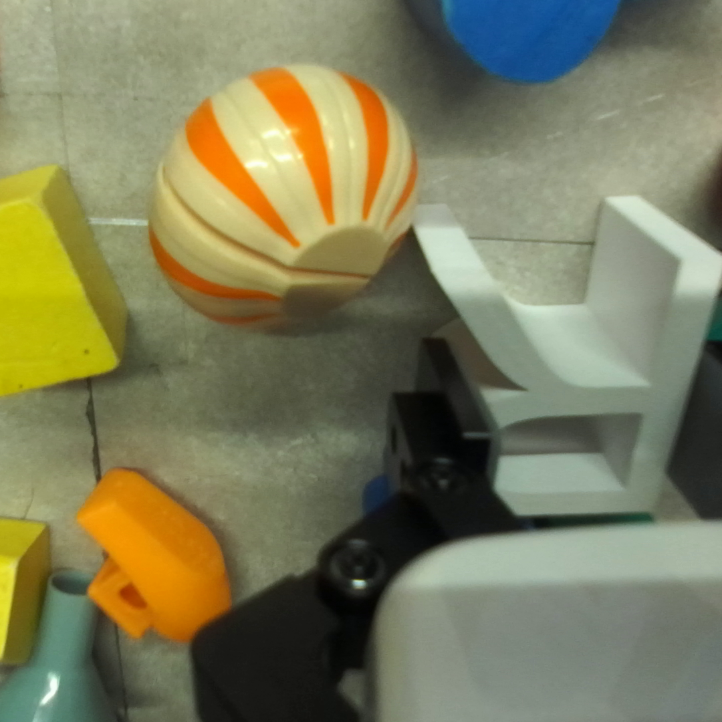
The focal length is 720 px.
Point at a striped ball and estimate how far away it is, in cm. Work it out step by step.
Pixel: (286, 195)
Edges: (203, 316), (360, 81)
Span in the image = √((360 − 203)² + (316 − 81)²) = 283 px
Real span ≈ 5.3 cm
Depth = focal length × real span / span in the image = 720 × 5.3 / 283 = 13.5 cm
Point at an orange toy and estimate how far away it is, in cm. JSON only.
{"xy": [160, 555], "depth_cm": 19.8}
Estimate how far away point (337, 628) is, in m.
0.098
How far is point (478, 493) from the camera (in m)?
0.110
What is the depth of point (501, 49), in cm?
11.8
